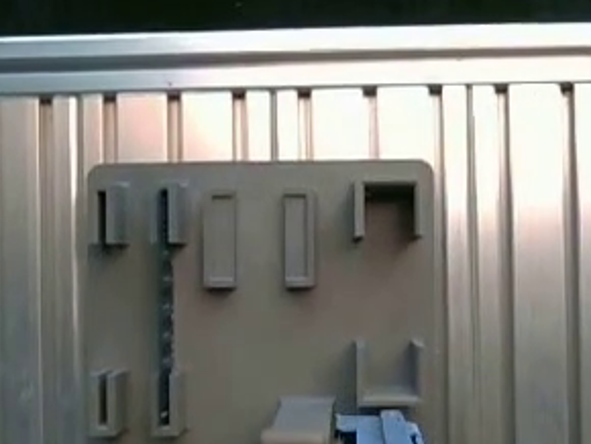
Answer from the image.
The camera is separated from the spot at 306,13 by one hundred thirty-one centimetres.
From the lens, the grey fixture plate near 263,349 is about forty-seven centimetres away.
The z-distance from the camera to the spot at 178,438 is forty-eight centimetres.
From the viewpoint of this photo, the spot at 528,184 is forty-eight centimetres away.
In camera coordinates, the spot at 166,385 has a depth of forty-seven centimetres.
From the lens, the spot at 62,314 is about fifty centimetres away.
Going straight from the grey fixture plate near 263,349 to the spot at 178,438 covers seven centimetres.
